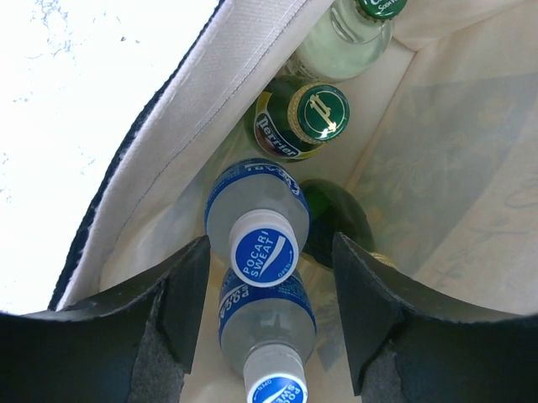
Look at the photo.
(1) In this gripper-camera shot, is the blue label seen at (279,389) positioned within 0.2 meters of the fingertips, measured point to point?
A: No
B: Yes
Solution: B
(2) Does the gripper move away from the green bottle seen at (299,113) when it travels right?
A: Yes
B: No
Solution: B
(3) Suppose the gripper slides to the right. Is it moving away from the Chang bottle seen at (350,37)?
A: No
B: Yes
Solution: A
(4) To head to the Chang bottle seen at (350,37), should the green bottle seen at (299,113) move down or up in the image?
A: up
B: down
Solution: A
